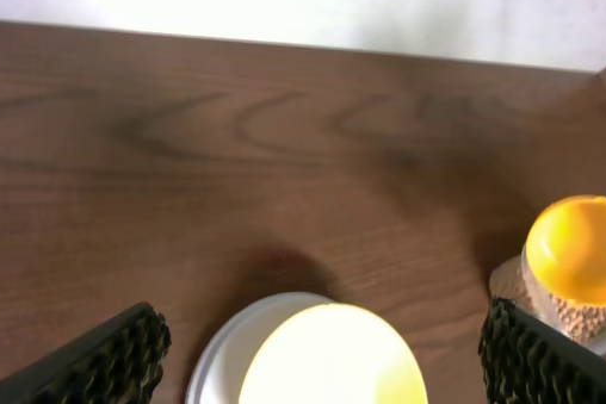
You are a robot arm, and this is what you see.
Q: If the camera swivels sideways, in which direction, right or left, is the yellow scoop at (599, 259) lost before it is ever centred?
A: Left
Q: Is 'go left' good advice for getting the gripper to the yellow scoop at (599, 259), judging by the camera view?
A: No
